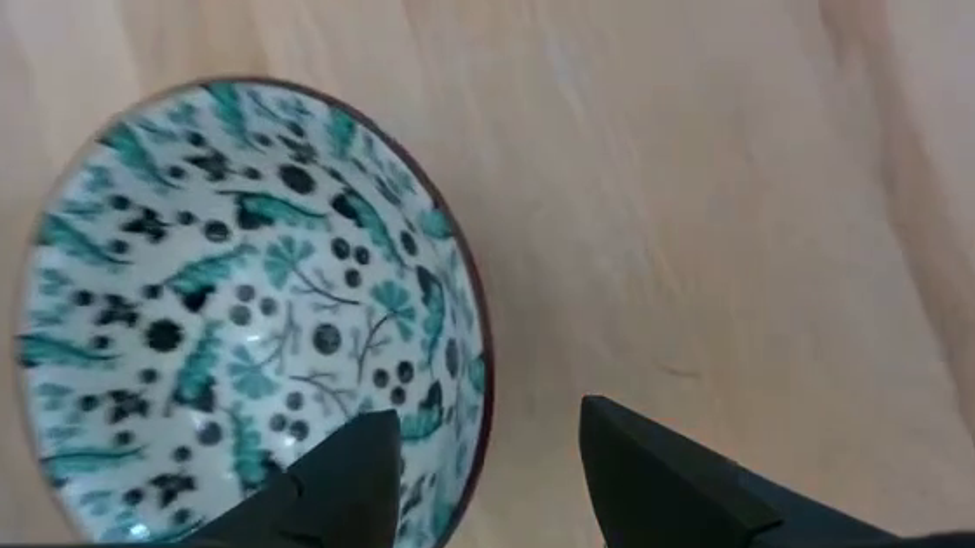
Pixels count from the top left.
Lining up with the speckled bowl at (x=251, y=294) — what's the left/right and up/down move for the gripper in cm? 6.3cm left / 0.6cm up
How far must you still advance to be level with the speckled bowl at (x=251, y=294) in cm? 5.9cm
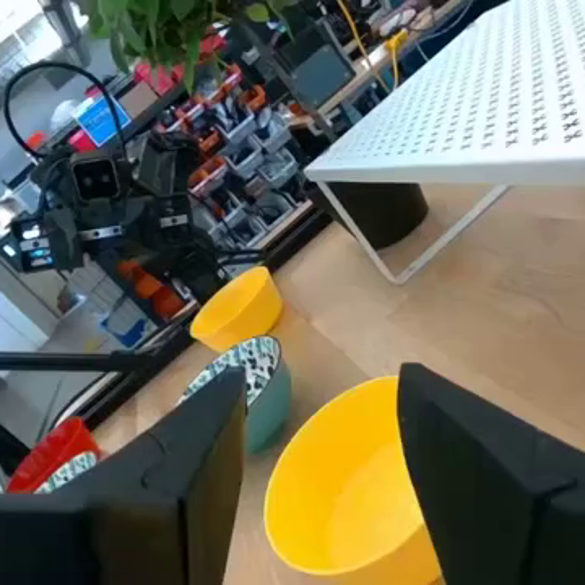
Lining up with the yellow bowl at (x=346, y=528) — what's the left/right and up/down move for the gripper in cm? 3.4cm right / 17.4cm down
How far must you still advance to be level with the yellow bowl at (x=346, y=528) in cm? 13.8cm
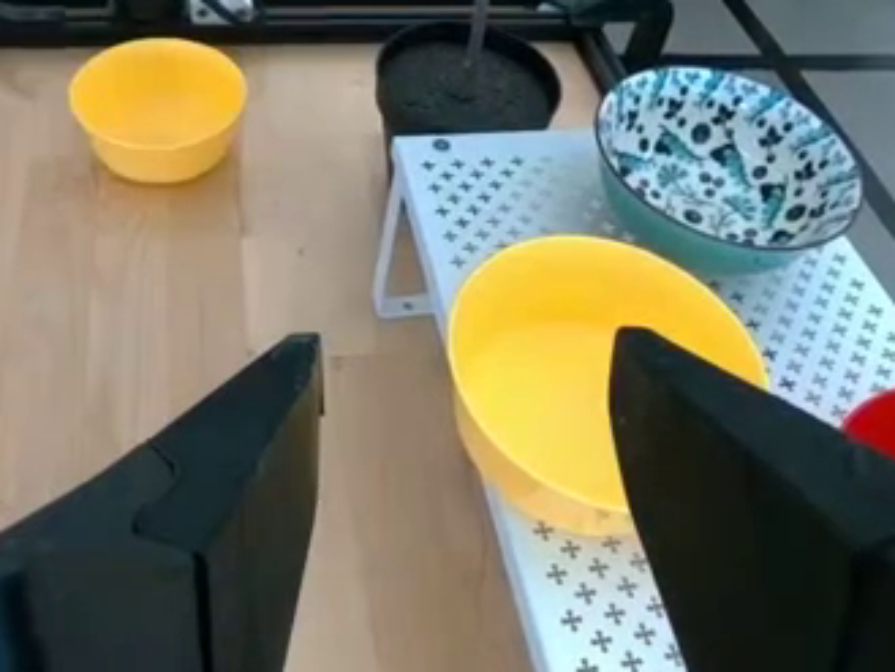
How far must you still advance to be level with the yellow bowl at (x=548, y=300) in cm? 23.7cm
